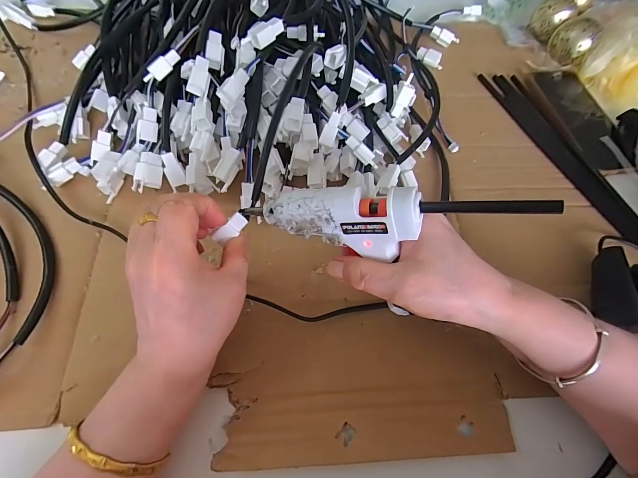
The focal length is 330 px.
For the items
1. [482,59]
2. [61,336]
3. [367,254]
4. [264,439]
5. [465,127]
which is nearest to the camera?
[367,254]

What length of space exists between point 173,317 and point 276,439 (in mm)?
119

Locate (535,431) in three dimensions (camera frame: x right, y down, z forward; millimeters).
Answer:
(175, 156, 253)

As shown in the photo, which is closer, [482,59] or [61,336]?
[61,336]

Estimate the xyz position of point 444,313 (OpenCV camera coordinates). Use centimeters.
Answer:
(7.8, 4.6, 19.7)

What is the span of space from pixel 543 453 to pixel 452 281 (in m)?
0.185

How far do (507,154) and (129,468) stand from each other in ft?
1.468

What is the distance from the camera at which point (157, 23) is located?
36.8 cm

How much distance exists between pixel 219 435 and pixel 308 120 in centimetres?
27.0

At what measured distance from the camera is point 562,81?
0.477m

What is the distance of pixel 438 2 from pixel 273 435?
25.79 inches

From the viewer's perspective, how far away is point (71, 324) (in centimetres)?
27.7

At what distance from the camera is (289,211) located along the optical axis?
21.2 centimetres

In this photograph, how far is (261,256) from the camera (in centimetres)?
30.8

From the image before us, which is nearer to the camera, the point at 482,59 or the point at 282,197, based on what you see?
the point at 282,197

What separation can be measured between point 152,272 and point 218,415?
132 mm

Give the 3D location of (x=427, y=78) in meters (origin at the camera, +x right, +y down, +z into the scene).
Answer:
(0.135, -0.198, 0.408)

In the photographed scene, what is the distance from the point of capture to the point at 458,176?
1.218 feet

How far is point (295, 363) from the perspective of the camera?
26.6cm

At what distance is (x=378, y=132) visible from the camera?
35.5 centimetres

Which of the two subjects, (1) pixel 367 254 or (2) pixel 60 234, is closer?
(1) pixel 367 254

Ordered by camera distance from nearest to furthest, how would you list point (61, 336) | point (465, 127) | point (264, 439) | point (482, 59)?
point (264, 439)
point (61, 336)
point (465, 127)
point (482, 59)

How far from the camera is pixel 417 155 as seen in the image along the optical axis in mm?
373
